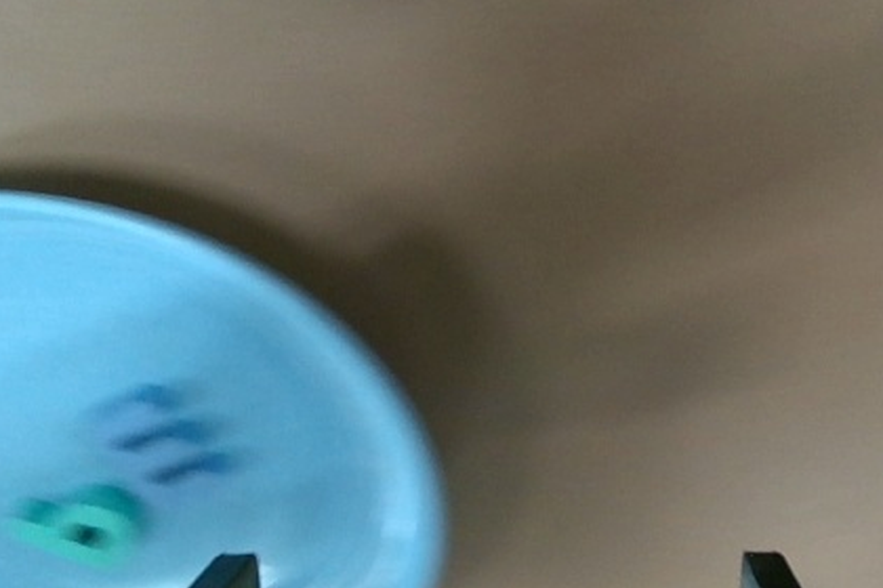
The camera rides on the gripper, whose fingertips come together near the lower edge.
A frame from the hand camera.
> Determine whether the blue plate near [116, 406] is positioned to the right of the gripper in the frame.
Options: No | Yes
No
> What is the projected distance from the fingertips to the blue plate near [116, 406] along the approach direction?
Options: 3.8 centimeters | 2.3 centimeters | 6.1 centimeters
6.1 centimeters
